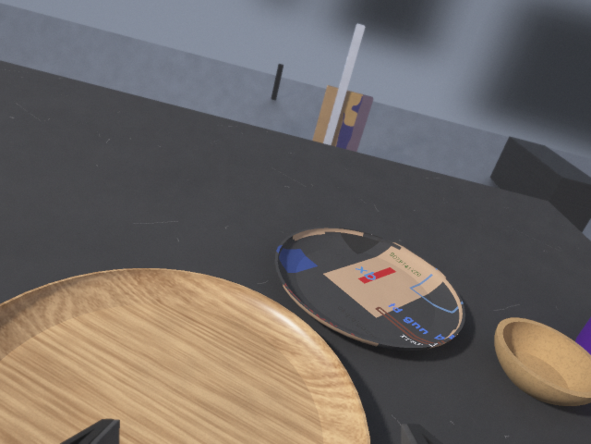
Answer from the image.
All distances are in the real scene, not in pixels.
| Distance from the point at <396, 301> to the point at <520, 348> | 9 cm |
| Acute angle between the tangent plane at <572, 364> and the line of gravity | 31° |
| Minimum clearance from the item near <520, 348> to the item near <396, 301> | 2 cm |
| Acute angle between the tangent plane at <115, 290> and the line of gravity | 59° |
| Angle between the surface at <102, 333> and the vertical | 90° |
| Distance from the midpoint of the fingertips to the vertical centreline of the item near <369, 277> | 21 cm |
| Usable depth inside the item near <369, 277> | 1 cm |
